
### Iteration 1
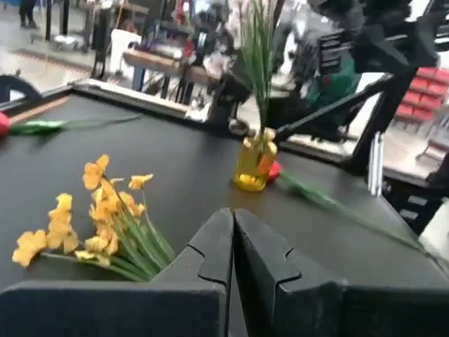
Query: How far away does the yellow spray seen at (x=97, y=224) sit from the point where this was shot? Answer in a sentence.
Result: From the lens, the yellow spray seen at (x=97, y=224) is about 306 mm away.

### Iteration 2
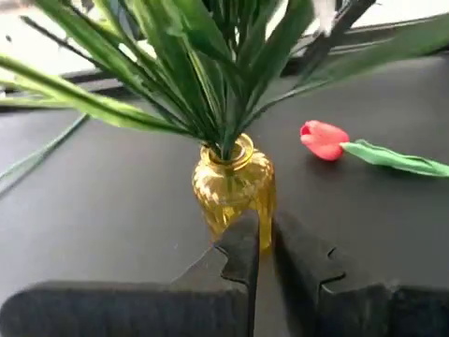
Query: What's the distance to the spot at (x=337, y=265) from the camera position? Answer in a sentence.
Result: From the viewpoint of this photo, the spot at (x=337, y=265) is 65 mm away.
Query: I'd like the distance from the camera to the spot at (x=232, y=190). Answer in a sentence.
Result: The spot at (x=232, y=190) is at a depth of 184 mm.
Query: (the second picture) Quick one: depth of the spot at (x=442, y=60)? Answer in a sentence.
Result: In camera coordinates, the spot at (x=442, y=60) has a depth of 365 mm.
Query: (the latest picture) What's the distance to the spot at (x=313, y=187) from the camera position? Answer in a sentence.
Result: The range from the camera to the spot at (x=313, y=187) is 277 mm.

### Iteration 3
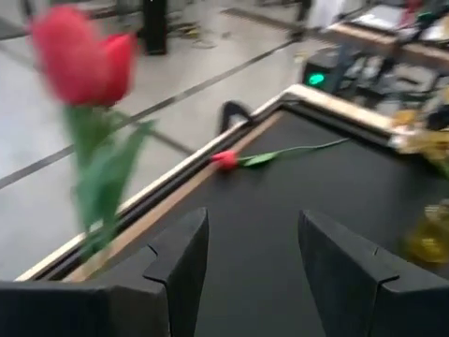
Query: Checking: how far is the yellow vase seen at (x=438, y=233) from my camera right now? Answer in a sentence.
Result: The camera sees the yellow vase seen at (x=438, y=233) at a depth of 436 mm.
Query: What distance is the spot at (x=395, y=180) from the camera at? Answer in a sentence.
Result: From where the picture was taken, the spot at (x=395, y=180) is about 610 mm away.
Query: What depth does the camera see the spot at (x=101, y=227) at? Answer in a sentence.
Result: The depth of the spot at (x=101, y=227) is 222 mm.
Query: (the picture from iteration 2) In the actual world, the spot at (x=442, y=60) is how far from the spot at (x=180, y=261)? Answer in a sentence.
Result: The 3D distance between the spot at (x=442, y=60) and the spot at (x=180, y=261) comes to 393 mm.

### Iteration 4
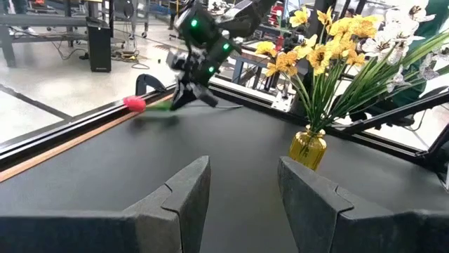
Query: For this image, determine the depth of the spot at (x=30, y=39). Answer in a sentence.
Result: The range from the camera to the spot at (x=30, y=39) is 2929 mm.
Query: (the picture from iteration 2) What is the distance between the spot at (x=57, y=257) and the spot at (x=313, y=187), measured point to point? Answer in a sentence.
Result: The vector from the spot at (x=57, y=257) to the spot at (x=313, y=187) has a length of 240 mm.
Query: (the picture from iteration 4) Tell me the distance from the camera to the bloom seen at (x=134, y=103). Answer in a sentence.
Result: The camera sees the bloom seen at (x=134, y=103) at a depth of 507 mm.
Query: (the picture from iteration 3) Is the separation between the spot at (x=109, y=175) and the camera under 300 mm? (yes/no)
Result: Yes.
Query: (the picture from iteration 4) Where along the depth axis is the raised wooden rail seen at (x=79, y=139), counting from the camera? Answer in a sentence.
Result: From the lens, the raised wooden rail seen at (x=79, y=139) is about 404 mm away.
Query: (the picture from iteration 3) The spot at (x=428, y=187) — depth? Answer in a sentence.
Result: The photo places the spot at (x=428, y=187) at a depth of 600 mm.
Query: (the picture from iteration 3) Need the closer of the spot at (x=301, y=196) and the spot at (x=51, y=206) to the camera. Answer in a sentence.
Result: The spot at (x=301, y=196) and the spot at (x=51, y=206) differ in depth, and the closer of them is the spot at (x=301, y=196).
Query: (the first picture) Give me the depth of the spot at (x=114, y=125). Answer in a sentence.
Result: The spot at (x=114, y=125) is at a depth of 616 mm.
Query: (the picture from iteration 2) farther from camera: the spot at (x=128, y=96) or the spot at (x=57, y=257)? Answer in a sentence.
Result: Of the spot at (x=128, y=96) and the spot at (x=57, y=257), the more distant from the viewpoint is the spot at (x=128, y=96).
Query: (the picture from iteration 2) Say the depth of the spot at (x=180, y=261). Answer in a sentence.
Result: From where the picture was taken, the spot at (x=180, y=261) is about 253 mm away.
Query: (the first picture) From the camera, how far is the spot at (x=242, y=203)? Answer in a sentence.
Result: The distance between the lens and the spot at (x=242, y=203) is 476 mm.
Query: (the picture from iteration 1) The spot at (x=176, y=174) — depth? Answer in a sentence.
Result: From the lens, the spot at (x=176, y=174) is about 498 mm away.
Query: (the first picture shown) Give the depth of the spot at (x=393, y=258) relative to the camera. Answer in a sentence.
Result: By my estimate, the spot at (x=393, y=258) is 454 mm from the camera.
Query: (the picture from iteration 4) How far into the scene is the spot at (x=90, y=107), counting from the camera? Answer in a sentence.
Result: The depth at the spot at (x=90, y=107) is 2281 mm.
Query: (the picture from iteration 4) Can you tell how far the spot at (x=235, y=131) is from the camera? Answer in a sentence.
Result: The spot at (x=235, y=131) lies at roughly 549 mm from the camera.
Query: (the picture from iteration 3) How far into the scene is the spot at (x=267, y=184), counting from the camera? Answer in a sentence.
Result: The spot at (x=267, y=184) has a depth from the camera of 571 mm.
